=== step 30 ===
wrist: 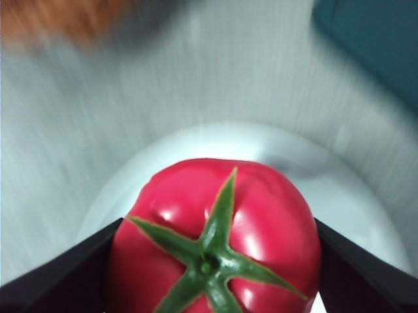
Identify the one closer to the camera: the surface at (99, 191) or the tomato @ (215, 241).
The tomato @ (215, 241).
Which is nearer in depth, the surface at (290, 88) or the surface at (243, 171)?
The surface at (243, 171).
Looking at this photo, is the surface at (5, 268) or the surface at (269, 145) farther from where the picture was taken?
The surface at (5, 268).
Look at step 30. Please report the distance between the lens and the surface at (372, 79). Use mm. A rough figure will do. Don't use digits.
One hundred seventy-five millimetres.
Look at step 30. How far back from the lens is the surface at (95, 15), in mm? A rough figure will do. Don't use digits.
Two hundred five millimetres.
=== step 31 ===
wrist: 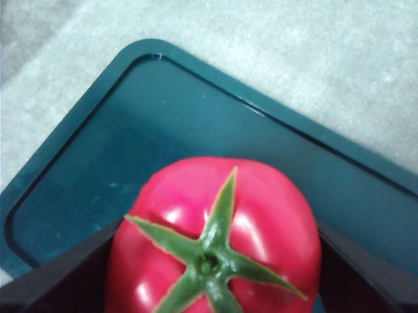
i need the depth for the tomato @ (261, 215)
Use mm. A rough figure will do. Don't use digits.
Ninety millimetres.
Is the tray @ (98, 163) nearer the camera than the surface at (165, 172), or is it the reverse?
The surface at (165, 172).
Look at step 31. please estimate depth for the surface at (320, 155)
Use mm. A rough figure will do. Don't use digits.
One hundred seventy millimetres.
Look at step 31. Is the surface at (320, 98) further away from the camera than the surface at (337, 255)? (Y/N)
Y.
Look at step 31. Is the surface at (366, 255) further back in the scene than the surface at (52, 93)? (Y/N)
N.
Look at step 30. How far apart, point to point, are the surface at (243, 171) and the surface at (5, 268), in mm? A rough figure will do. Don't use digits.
Two hundred eight millimetres.
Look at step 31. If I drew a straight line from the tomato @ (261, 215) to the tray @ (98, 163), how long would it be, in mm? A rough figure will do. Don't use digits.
One hundred twenty millimetres.
